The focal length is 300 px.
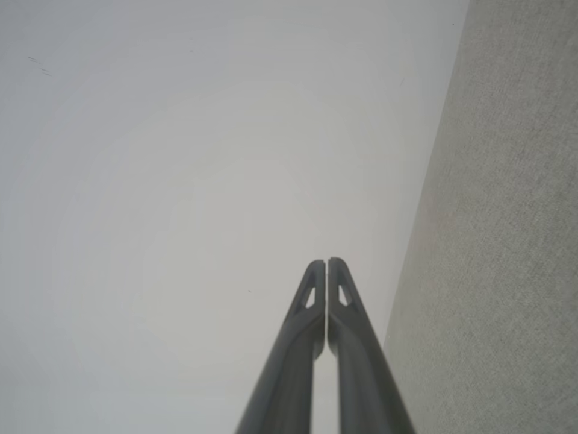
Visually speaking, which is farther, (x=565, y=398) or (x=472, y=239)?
(x=472, y=239)

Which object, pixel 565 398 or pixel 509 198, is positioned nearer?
pixel 565 398

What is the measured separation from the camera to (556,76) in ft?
0.49

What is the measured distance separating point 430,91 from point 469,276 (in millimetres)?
373

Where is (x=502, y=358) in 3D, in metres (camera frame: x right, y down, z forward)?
(0.152, 0.101, 0.192)

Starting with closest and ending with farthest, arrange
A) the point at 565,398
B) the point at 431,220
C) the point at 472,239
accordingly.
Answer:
1. the point at 565,398
2. the point at 472,239
3. the point at 431,220

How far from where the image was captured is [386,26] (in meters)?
0.45

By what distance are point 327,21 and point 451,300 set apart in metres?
0.44

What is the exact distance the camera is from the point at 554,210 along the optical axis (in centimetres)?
15.0

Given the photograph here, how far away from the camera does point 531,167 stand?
16.8 cm

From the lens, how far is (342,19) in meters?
0.45

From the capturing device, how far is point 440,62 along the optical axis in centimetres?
46.2

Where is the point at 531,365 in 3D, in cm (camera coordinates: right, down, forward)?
(15.0, 9.2, 16.4)

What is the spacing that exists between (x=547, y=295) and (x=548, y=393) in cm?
5.7

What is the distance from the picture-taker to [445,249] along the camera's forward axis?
293 mm

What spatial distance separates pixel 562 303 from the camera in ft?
0.47

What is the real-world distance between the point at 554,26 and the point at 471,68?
0.11 meters

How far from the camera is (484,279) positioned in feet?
0.71

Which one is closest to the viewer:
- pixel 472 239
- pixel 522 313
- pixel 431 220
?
pixel 522 313

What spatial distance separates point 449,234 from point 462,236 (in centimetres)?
2.8

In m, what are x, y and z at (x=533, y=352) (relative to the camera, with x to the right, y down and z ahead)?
(0.150, 0.084, 0.163)

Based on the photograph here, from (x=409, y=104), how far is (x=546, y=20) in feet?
1.13

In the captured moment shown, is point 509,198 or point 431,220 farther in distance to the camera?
point 431,220
